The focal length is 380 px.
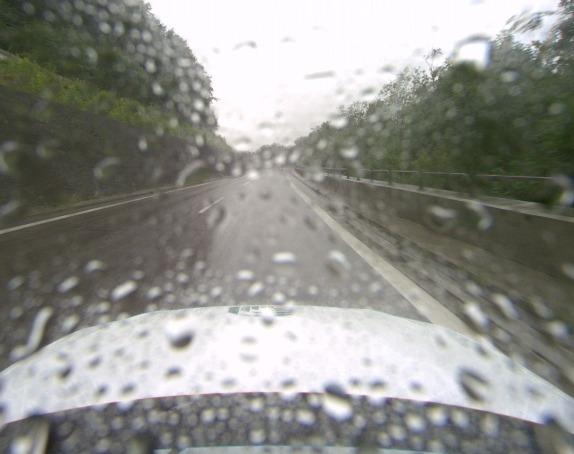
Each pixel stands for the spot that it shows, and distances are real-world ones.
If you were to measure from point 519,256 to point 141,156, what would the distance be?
2327 centimetres

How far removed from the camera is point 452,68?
62.1ft

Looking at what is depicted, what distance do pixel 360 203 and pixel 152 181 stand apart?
16332 millimetres

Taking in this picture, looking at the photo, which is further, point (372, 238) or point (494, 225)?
point (372, 238)

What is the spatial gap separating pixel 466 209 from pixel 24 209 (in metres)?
12.3

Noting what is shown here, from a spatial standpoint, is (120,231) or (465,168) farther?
(465,168)

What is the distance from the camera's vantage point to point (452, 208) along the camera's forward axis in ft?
23.1

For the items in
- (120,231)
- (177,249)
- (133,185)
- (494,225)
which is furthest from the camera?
(133,185)

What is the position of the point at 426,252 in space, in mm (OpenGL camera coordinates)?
(2155, -346, -6327)

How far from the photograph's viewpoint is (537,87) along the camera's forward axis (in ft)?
43.0

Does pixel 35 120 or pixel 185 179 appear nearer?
pixel 35 120

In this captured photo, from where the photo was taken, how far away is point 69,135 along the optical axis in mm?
15806

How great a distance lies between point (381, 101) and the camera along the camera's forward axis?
64.0 metres

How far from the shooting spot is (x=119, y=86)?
66742mm

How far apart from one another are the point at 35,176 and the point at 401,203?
40.1 ft

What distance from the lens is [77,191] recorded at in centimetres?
1512

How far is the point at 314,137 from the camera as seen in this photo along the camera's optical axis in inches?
2874

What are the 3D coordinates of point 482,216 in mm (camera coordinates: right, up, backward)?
(2919, 207, -6056)

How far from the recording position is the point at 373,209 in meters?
11.4

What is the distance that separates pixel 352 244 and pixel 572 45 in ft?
21.0

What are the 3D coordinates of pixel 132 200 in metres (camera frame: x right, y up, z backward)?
(-7.31, 1.24, -17.34)

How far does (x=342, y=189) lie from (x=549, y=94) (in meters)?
8.05

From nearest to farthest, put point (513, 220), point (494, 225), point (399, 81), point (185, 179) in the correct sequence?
point (513, 220), point (494, 225), point (185, 179), point (399, 81)
